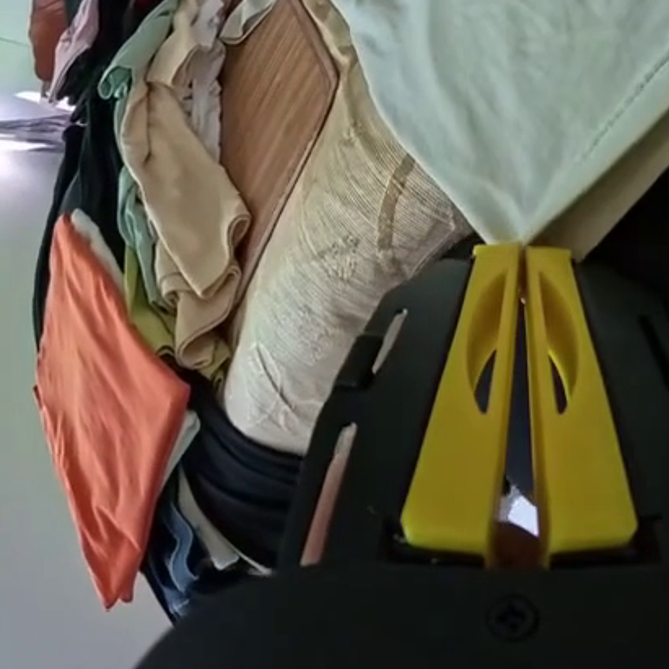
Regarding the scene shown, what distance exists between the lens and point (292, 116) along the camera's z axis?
418mm

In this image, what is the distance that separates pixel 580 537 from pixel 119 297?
0.562 m

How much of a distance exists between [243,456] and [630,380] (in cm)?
40.8

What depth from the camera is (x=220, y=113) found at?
627mm

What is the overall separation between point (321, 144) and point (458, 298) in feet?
0.847

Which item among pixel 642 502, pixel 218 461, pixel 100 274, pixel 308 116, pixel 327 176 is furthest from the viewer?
pixel 100 274

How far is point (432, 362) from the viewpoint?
0.088 m

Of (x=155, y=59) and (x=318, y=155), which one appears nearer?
(x=318, y=155)

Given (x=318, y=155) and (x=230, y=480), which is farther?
(x=230, y=480)

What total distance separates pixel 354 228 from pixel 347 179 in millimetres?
29

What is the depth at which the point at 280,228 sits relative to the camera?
371 millimetres

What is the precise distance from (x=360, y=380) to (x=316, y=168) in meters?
0.244

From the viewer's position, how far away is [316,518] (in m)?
0.072

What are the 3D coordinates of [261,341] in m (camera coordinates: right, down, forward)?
(-0.056, 0.005, 0.362)

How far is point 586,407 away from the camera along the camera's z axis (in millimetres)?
72

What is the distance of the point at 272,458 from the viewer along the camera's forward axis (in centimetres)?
42.6

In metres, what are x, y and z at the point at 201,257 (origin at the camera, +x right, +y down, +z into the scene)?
(-0.144, -0.075, 0.492)

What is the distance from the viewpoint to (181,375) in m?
0.484

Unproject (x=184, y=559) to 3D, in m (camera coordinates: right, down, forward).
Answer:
(-0.174, 0.236, 0.475)

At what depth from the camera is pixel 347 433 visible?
8.2 centimetres

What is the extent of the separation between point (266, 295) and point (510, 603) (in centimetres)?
31.1

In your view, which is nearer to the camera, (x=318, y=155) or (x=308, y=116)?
(x=318, y=155)

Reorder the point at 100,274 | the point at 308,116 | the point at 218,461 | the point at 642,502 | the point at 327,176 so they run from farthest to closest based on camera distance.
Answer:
1. the point at 100,274
2. the point at 218,461
3. the point at 308,116
4. the point at 327,176
5. the point at 642,502
